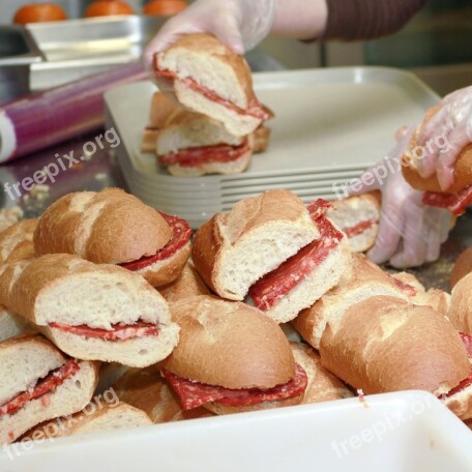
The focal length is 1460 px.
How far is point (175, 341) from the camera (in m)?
1.048
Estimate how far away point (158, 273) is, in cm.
111.7
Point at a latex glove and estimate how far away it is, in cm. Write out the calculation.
Pixel: (404, 215)
Edge pixels: (386, 156), (418, 264)
Size in pixels = √((418 - 386)² + (264 - 156)²) = 113 px
True size ≈ 10.4 cm
Distance = focal length · true size / size in pixels = 1460 · 10.4 / 113 = 134.4 cm
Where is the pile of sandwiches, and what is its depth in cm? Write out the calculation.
Pixel: (204, 110)
Edge pixels: (194, 34), (213, 173)
Size in pixels = √((213 - 194)² + (173 - 34)²) = 140 px
True size ≈ 13.9 cm
Distance = focal length · true size / size in pixels = 1460 · 13.9 / 140 = 145.0 cm
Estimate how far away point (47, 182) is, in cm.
156.1
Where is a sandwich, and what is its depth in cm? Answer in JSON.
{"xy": [410, 354], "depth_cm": 103.1}
